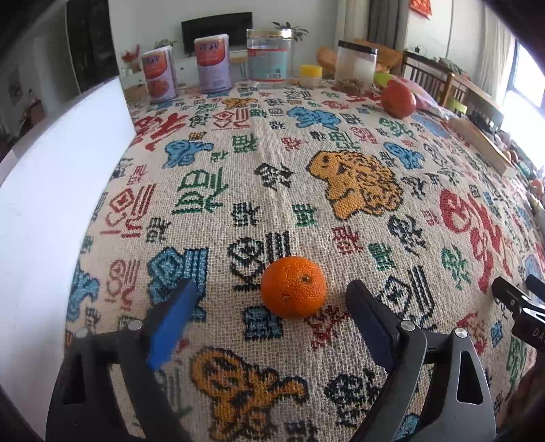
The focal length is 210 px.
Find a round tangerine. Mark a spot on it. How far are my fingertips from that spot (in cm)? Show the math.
Where the fingertips would meet: pixel (269, 279), depth ≈ 13.1 cm
Round tangerine: pixel (294, 286), depth ≈ 9.3 cm
Forward = object depth − fingertip depth = 9.3 − 13.1 = -3.8 cm
Right of the fingertips ≈ 1.1 cm
Down from the fingertips ≈ -0.7 cm
Straight-line distance = √(forward² + right² + down²) = √((-3.8)² + 1.1² + (-0.7)²) = 4.0 cm
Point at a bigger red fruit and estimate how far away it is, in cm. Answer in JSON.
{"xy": [398, 100], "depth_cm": 25.6}
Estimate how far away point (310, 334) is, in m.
0.100
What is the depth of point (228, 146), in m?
0.207
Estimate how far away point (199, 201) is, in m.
0.161
